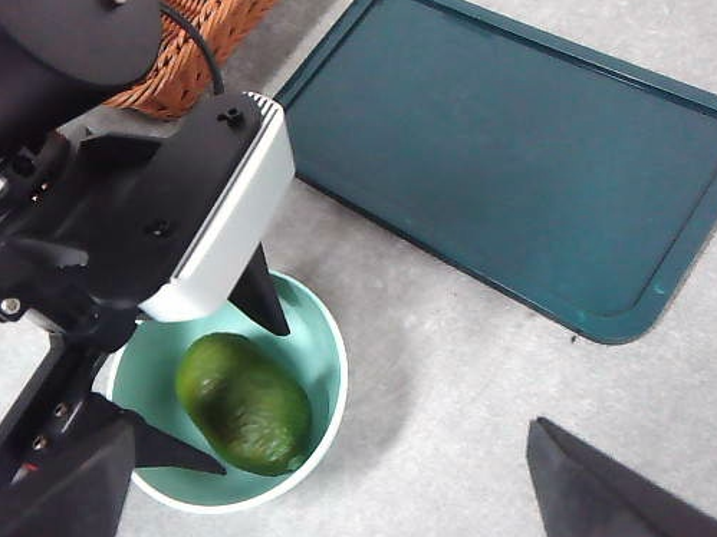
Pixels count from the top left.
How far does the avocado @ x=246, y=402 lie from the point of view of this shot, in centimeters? Around 30.6 centimeters
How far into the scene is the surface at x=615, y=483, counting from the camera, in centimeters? Around 9.5 centimeters
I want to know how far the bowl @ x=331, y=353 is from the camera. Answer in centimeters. Around 32.9 centimeters
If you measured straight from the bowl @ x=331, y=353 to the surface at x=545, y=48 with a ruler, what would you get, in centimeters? Around 24.2 centimeters
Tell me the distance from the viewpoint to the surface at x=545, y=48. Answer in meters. Around 0.419 meters
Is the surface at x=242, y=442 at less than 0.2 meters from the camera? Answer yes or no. No
